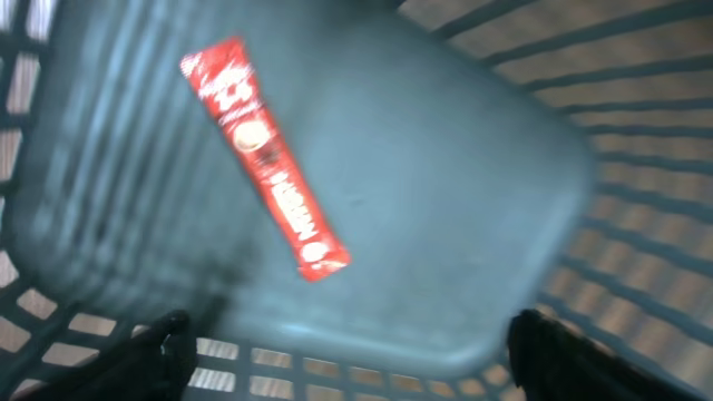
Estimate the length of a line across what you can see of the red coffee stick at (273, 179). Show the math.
True size: about 15.3 cm
Opposite edges: (208, 49), (322, 277)
Size in pixels = sqrt((322 - 208)^2 + (277 - 49)^2) = 255 px
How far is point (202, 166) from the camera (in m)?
0.214
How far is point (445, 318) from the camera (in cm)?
29.3
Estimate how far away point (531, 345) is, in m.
0.087
